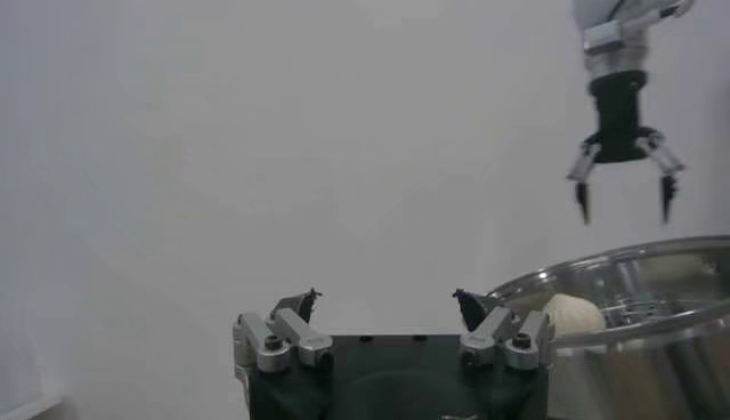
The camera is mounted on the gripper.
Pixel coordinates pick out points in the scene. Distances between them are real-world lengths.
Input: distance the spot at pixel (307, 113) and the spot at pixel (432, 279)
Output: Roughly 39.3 centimeters in a straight line.
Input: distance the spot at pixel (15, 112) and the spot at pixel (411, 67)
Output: Roughly 71.2 centimeters in a straight line.
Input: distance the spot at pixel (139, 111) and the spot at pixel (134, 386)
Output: Roughly 49.0 centimeters in a straight line.
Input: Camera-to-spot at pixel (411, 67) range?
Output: That's 73.6 centimeters.
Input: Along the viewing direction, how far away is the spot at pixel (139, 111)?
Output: About 67.2 centimeters from the camera.
